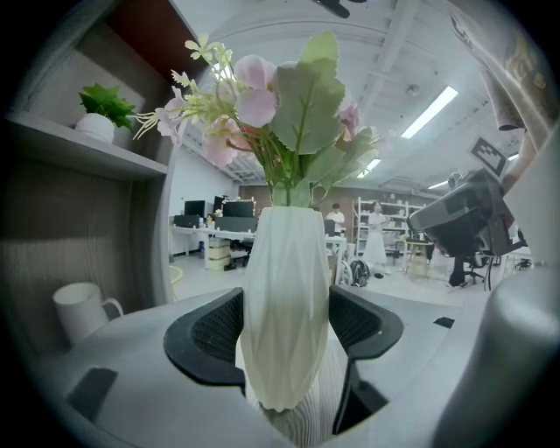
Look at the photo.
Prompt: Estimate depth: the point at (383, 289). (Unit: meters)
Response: Roughly 1.723 meters from the viewpoint.

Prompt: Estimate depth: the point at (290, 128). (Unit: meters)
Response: Roughly 0.068 meters from the viewpoint.

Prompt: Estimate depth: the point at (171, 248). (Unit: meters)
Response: Roughly 2.581 meters from the viewpoint.

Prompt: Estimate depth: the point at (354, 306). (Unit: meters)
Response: Roughly 0.059 meters from the viewpoint.

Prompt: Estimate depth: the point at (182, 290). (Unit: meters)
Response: Roughly 1.430 meters from the viewpoint.

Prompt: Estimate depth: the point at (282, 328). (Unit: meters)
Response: Roughly 0.067 meters from the viewpoint.

